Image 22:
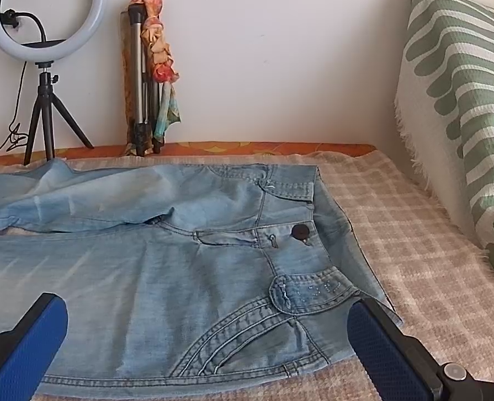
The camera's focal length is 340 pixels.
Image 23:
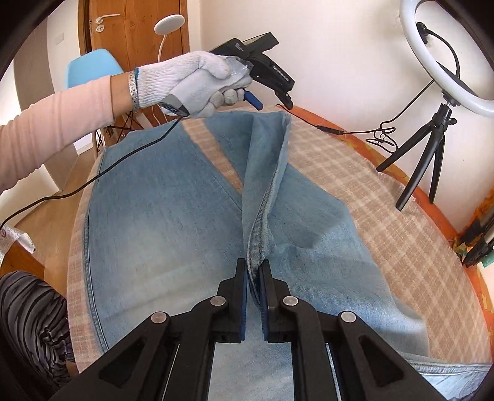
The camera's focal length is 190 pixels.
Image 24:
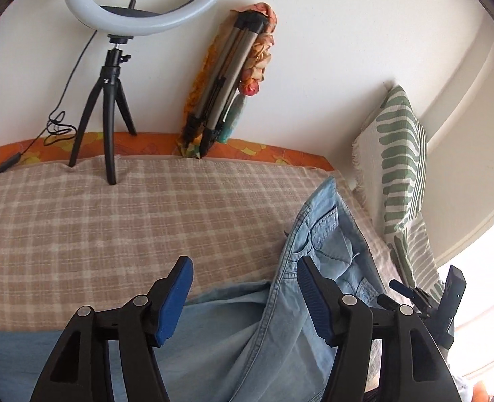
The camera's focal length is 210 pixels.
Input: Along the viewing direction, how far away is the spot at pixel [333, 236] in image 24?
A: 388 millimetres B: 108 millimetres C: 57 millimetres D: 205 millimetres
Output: A
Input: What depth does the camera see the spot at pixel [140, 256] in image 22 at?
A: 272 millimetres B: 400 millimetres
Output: B
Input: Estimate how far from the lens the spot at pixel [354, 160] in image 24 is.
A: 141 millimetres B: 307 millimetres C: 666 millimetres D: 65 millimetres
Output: C
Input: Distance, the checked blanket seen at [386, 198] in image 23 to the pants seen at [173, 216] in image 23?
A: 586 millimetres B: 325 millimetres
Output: B
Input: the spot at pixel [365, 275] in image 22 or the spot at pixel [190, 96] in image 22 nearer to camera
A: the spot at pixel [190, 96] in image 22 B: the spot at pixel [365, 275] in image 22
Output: B
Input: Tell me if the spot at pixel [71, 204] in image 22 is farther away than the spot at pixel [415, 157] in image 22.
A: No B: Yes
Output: A
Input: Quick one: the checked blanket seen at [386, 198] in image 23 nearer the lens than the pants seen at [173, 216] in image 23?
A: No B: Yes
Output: A
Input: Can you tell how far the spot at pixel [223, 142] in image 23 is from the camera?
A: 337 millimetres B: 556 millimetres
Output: A
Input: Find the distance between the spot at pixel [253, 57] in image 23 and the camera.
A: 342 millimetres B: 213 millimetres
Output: B
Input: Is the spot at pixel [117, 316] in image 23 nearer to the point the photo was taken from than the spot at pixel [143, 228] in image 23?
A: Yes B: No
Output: A
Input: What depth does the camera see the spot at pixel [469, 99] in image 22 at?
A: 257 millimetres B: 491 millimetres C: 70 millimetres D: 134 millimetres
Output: B
